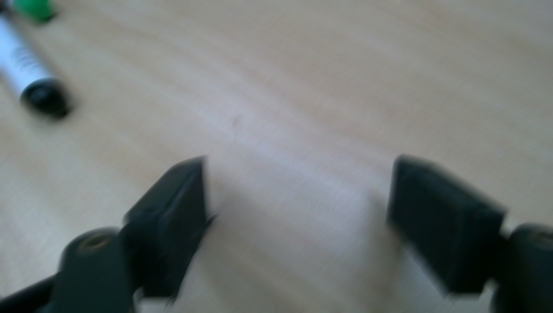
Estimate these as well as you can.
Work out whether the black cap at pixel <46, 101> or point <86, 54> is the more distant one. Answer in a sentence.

Point <86, 54> sits farther back.

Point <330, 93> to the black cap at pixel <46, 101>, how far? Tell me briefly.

Somewhere around 12.5 cm.

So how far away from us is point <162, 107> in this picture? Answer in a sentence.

Point <162, 107> sits about 13.1 cm away.

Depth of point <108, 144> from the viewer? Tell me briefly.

Close to 12.1 cm.

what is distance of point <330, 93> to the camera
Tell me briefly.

13.6 cm from the camera.

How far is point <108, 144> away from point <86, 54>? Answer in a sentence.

The distance is about 6.3 cm.

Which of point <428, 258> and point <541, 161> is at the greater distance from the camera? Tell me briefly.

Point <541, 161>.

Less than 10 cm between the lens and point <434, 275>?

Yes.

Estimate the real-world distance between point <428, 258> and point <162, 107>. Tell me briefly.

12.0 cm or so.

